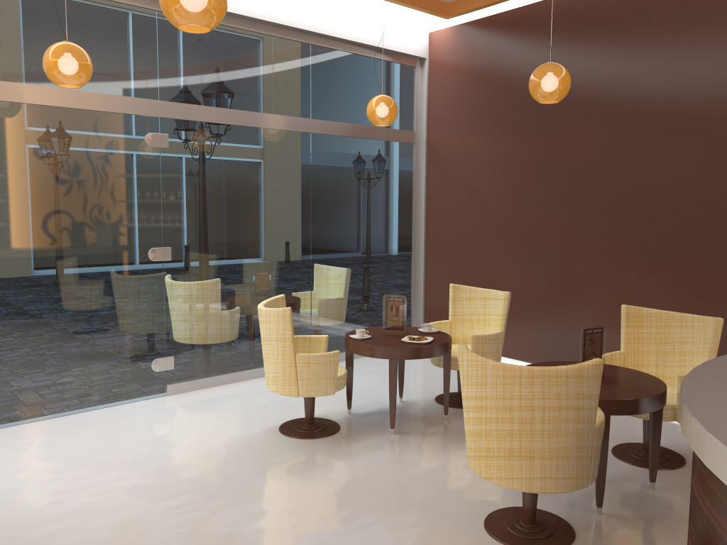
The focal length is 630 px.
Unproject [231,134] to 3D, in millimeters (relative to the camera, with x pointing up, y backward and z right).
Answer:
(1309, -5969, -1255)

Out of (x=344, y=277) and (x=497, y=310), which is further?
(x=344, y=277)

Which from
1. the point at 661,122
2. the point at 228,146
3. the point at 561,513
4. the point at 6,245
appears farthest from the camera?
the point at 228,146

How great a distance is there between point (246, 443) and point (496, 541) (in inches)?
80.8

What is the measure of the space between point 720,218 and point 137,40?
16.4 feet

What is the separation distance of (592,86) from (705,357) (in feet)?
9.35

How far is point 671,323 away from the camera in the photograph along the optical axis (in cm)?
457

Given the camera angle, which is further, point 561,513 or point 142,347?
point 142,347

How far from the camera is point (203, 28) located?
114 inches

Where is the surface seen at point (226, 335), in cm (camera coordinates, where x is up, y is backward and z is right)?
(-61, -611, -133)

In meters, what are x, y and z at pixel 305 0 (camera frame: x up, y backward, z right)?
(2.72, -6.30, -0.58)

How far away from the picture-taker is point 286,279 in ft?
21.4

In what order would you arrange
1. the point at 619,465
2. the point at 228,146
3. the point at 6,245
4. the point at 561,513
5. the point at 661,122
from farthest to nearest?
the point at 228,146, the point at 661,122, the point at 6,245, the point at 619,465, the point at 561,513

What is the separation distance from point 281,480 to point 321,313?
3.00 metres

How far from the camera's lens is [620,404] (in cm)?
348

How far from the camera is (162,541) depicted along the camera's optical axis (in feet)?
10.7

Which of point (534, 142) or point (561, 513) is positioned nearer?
point (561, 513)

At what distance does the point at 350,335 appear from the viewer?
16.7 ft

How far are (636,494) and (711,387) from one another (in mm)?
1917

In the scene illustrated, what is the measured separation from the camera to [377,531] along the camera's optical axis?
3360mm

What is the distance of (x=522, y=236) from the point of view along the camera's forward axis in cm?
664

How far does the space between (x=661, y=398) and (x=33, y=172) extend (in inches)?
185

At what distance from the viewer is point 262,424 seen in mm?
5008
